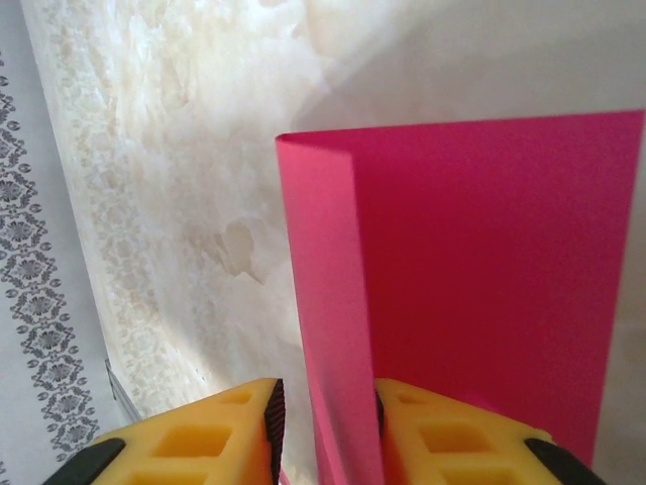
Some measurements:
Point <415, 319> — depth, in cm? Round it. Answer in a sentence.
In camera coordinates, point <415, 319> has a depth of 10 cm.
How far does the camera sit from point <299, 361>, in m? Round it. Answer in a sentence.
Along the camera's viewing axis, point <299, 361> is 0.16 m out.
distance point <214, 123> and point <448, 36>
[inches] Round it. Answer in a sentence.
A string stretched from point <214, 123> to point <448, 36> would measure 5 in.
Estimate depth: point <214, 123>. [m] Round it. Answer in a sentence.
From where the picture was taken, point <214, 123> is about 0.17 m away.
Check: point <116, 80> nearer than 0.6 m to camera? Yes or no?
Yes
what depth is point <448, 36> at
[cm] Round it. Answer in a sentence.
From where the picture was taken, point <448, 36> is about 8 cm away.
